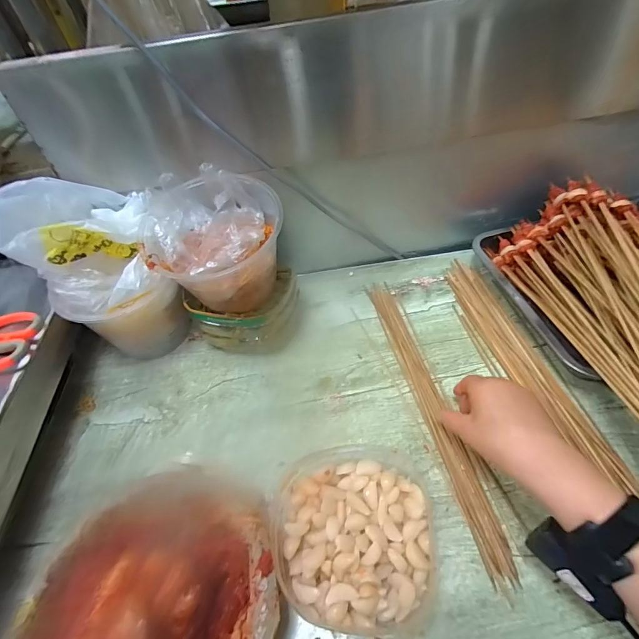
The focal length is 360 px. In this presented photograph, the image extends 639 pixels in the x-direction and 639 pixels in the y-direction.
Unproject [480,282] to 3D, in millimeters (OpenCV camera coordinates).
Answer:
(260, -59, 584)

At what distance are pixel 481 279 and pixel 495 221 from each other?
0.372ft

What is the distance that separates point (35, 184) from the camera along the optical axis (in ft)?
1.298

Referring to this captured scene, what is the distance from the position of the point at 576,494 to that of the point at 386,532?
16.5 centimetres

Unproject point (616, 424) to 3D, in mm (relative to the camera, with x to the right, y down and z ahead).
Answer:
(344, 122, 420)

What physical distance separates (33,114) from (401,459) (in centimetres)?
55.5

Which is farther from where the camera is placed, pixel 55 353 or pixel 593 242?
pixel 593 242

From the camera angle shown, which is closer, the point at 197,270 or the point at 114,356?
the point at 197,270

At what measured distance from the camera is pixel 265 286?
491mm

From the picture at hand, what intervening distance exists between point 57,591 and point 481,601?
0.383m

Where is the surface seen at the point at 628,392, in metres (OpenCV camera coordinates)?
(0.317, 0.075, 0.371)

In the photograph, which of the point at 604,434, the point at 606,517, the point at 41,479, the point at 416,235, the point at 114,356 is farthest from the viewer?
the point at 416,235

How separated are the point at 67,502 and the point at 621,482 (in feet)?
2.019

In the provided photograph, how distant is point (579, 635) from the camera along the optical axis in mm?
311

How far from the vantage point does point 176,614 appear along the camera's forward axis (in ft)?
0.897

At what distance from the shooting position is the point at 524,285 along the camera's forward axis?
1.728 ft

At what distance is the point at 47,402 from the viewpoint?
0.442 meters

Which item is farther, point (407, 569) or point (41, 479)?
point (41, 479)

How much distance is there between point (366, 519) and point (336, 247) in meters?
0.428

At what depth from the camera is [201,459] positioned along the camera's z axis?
43.4 cm

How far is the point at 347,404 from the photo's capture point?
473mm

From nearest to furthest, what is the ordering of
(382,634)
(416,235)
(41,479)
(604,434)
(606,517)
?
1. (606,517)
2. (382,634)
3. (604,434)
4. (41,479)
5. (416,235)

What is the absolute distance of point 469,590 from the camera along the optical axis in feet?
1.108
